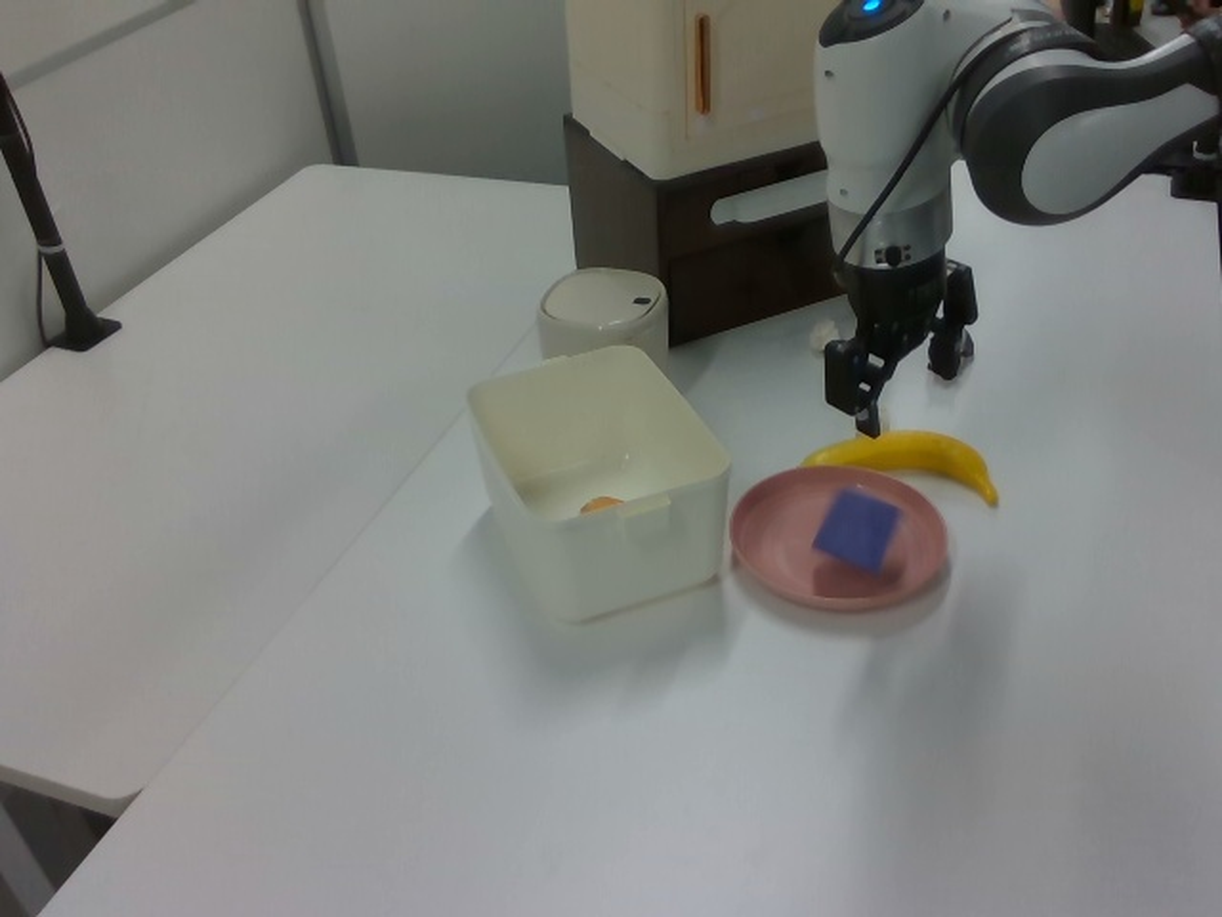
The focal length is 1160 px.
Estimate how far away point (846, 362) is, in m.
0.886
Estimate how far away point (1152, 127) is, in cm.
68.8
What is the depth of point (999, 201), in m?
0.725
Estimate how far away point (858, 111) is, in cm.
75.8
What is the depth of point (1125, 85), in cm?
67.6
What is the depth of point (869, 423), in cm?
94.8
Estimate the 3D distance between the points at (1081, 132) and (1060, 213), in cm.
5.3
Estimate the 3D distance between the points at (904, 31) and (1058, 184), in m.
0.136
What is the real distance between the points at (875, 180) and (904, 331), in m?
0.150
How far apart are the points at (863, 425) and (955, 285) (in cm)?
13.2
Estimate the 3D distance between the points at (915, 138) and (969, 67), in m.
0.053
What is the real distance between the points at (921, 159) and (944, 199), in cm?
4.4
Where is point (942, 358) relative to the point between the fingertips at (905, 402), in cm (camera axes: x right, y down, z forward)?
3.0, -3.7, -0.1
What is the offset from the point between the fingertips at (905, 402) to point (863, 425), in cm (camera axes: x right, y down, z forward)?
-4.3, 2.0, -3.4
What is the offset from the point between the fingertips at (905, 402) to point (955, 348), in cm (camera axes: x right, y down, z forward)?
4.0, -4.4, -0.5
